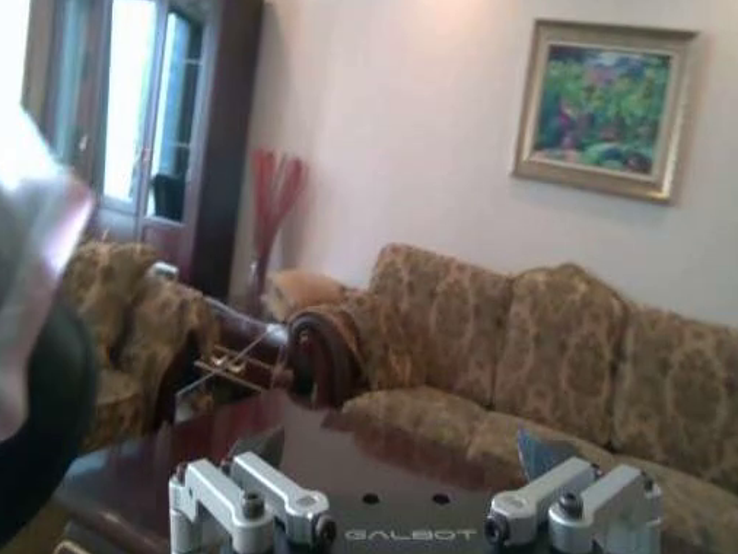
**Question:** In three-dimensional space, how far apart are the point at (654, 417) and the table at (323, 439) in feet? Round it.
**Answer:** 5

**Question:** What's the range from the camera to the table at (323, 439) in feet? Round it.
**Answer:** 4

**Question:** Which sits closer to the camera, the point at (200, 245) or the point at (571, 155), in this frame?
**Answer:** point at (571, 155)

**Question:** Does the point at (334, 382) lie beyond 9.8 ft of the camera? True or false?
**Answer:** False.

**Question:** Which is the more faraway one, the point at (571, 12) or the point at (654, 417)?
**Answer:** point at (571, 12)

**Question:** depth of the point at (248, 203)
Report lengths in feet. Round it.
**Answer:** 11

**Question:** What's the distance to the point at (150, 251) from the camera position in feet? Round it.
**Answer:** 6

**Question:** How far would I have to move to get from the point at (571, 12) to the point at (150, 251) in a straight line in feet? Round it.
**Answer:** 7

